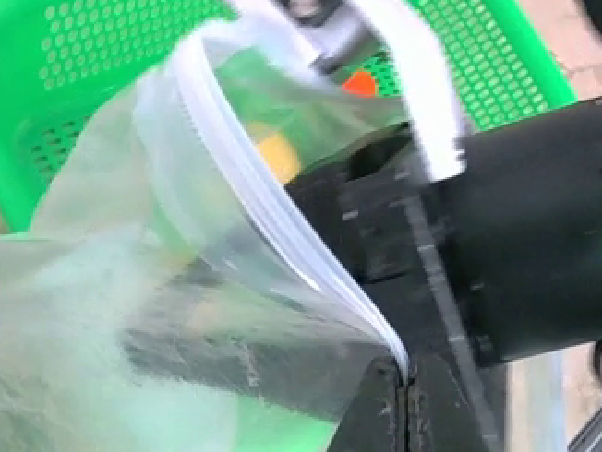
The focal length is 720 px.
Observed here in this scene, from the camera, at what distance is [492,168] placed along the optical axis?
0.517ft

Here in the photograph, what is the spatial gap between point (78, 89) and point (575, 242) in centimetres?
35.3

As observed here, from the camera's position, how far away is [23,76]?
395mm

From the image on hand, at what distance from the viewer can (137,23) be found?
0.419 m

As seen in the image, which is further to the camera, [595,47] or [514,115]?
[595,47]

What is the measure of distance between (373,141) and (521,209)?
4.2cm

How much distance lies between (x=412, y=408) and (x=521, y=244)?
3.14 inches

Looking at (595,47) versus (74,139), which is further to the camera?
(595,47)

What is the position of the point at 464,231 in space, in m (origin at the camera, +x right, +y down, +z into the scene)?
(0.036, 0.001, 0.156)

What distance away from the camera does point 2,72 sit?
371mm

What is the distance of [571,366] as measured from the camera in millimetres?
553

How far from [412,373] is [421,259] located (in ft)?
0.151

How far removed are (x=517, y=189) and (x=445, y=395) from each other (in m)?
0.082

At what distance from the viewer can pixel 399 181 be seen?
5.44 inches

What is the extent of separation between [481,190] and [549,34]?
1.923ft

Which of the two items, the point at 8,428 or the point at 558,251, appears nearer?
the point at 558,251

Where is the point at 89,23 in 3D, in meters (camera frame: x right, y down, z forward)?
(-0.113, -0.110, 0.393)

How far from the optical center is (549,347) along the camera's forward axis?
0.540ft

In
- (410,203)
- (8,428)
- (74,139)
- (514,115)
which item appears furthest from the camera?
(514,115)

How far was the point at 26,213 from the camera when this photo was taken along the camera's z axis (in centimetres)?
31.5

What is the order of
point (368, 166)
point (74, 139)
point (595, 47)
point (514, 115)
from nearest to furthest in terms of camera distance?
point (368, 166) < point (74, 139) < point (514, 115) < point (595, 47)

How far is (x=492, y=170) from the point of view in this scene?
0.516ft

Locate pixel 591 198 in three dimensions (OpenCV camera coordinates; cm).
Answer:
(6.2, -0.6, 14.7)
